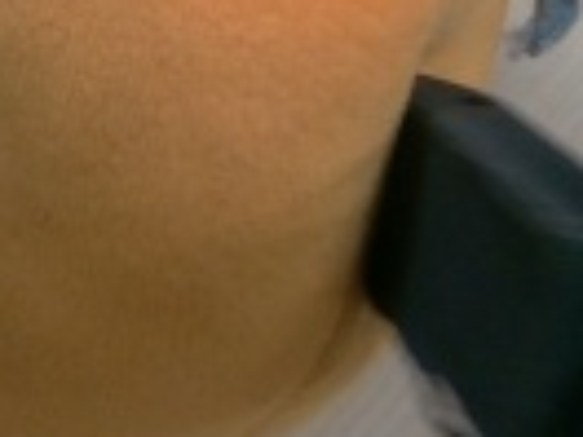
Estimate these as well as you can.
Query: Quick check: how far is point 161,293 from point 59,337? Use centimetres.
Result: 1.1
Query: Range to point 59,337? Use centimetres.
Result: 9.2
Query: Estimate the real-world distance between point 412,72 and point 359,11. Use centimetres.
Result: 1.1
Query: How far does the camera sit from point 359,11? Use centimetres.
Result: 8.2
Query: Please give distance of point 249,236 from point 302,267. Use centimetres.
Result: 0.8
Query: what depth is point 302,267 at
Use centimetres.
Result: 9.3
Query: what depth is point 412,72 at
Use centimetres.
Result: 9.1
